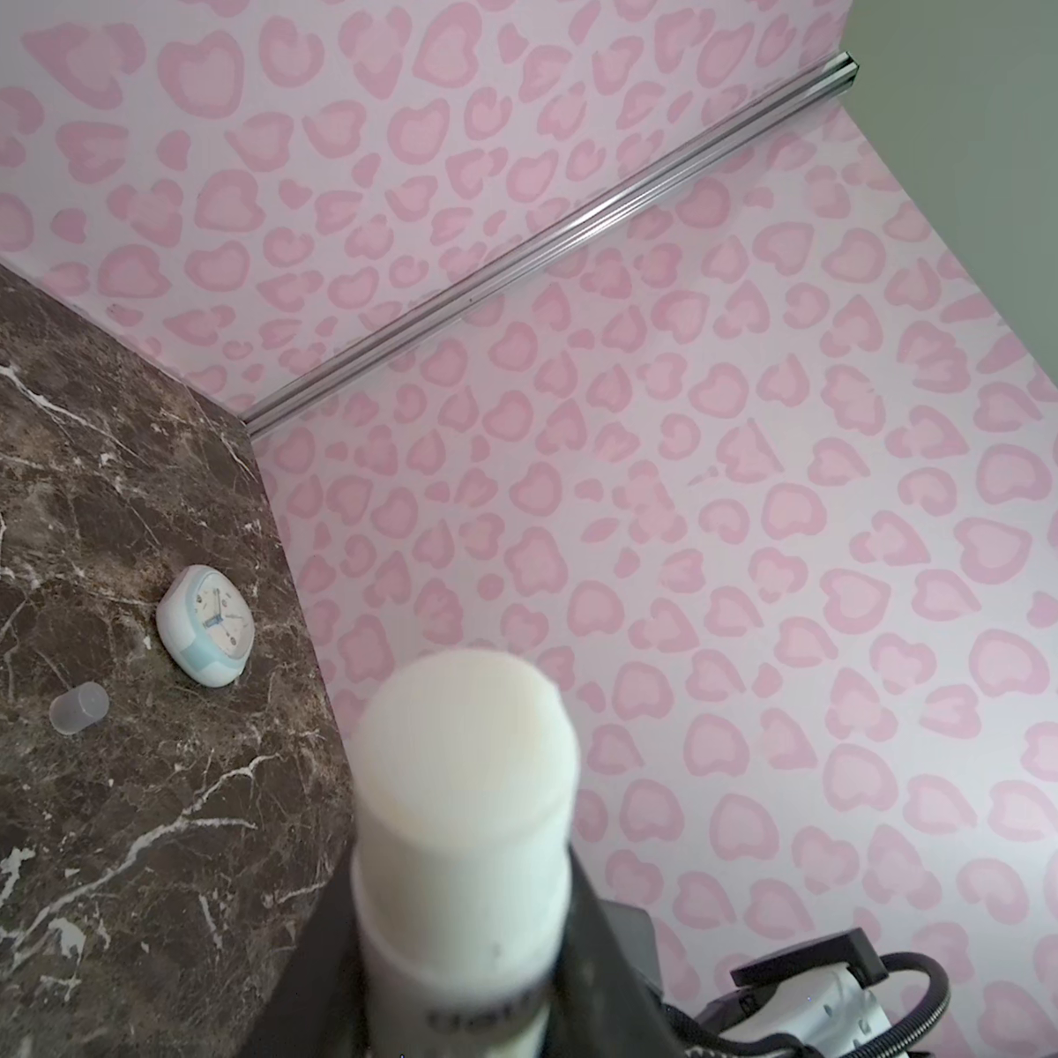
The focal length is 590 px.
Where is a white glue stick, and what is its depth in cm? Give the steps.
Position in the image: (485, 791)
Endpoints: (353, 853), (568, 853)
Size in pixels = 568 - 353 = 215 px
True size ≈ 2.3 cm
Depth = focal length · true size / size in pixels = 590 · 2.3 / 215 = 6.3 cm
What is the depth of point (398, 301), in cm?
85.1
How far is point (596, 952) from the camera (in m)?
0.068
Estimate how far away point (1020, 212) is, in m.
0.655
